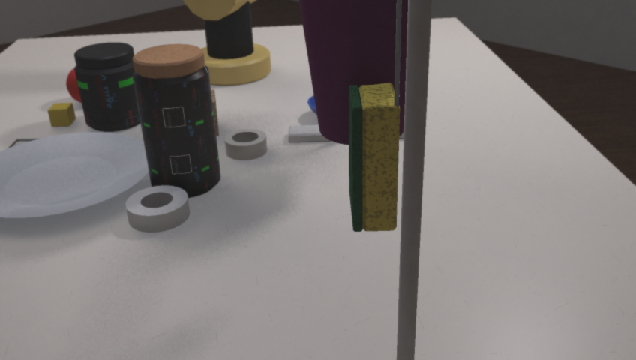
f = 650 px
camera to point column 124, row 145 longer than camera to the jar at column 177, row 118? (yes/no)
yes

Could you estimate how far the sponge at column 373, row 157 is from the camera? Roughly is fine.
388 mm

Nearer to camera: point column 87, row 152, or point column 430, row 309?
point column 430, row 309

